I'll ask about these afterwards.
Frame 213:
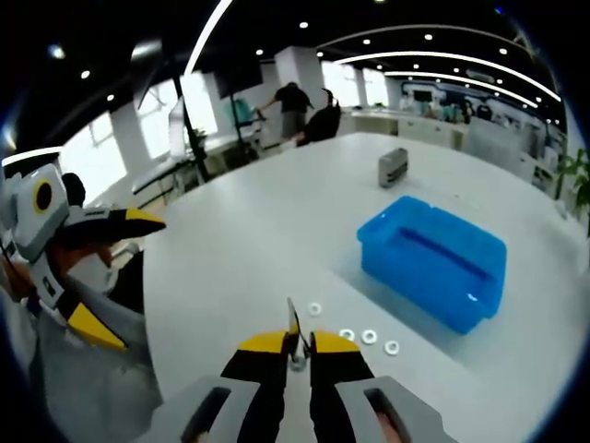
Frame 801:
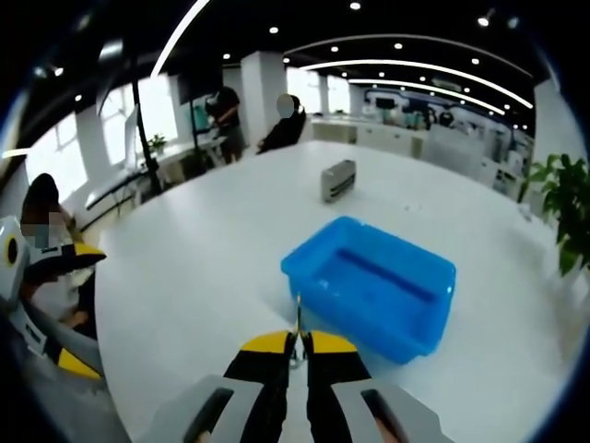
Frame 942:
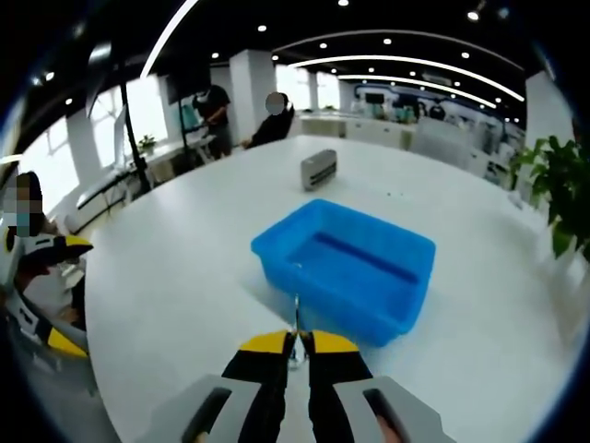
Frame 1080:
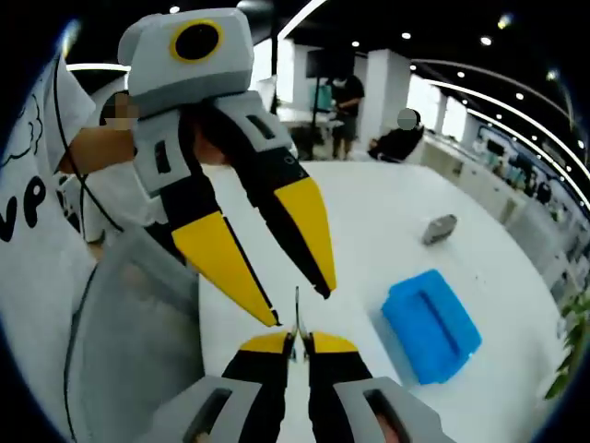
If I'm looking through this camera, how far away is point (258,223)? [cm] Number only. 43.4
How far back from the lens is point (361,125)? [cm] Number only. 346.8
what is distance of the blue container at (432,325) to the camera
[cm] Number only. 25.2
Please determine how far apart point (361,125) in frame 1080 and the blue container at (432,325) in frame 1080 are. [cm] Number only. 418.5
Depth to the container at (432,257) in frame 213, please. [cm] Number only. 21.3
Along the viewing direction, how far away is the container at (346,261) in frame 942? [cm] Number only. 23.9
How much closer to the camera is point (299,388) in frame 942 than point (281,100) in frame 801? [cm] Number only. 137.8
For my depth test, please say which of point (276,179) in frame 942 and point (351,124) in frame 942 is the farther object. point (351,124) in frame 942
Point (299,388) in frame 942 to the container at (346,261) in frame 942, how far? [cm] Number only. 15.9
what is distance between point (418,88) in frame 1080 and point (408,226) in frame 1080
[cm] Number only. 517.2
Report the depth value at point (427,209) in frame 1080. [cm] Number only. 54.6
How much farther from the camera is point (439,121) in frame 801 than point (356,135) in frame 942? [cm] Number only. 101.7
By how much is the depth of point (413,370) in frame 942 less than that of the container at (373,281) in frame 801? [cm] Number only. 11.0
